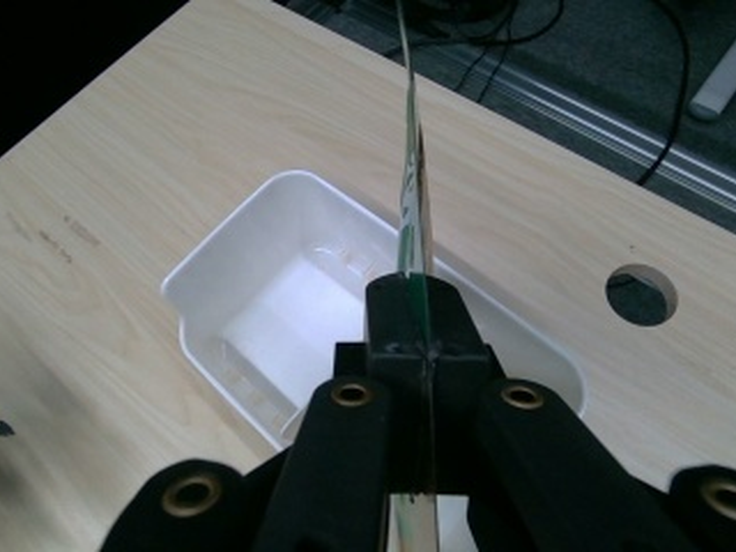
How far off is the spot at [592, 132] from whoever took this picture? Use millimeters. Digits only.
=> 1255
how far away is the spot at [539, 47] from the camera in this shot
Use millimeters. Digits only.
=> 1383
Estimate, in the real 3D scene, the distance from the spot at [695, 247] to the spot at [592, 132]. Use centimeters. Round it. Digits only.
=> 98
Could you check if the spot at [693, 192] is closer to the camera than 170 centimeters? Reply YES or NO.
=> YES
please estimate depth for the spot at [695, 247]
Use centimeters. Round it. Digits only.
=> 38
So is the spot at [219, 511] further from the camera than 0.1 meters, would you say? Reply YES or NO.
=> NO
